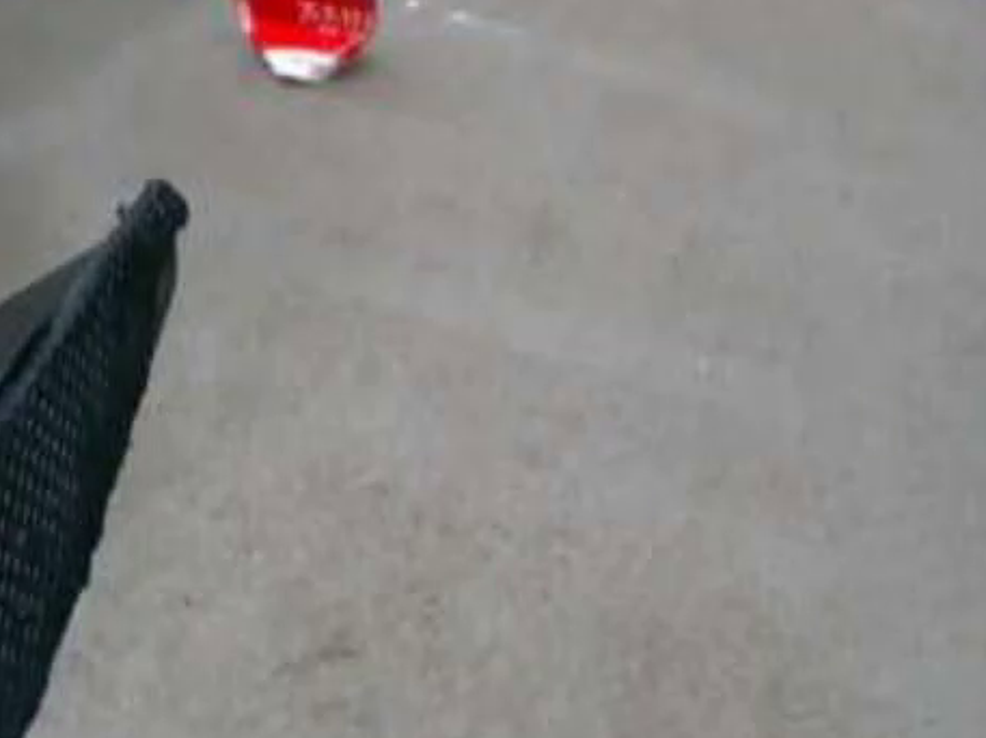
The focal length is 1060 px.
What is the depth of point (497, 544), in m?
0.585
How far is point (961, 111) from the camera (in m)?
1.061
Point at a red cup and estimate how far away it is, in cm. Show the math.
Position in the image: (300, 7)
Endpoints: (237, 12), (381, 20)
Size in the image = √((381 − 237)² + (20 − 12)²) = 144 px
True size ≈ 14.4 cm
Depth = focal length × true size / size in the image = 1060 × 14.4 / 144 = 106.0 cm
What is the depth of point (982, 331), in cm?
77.8
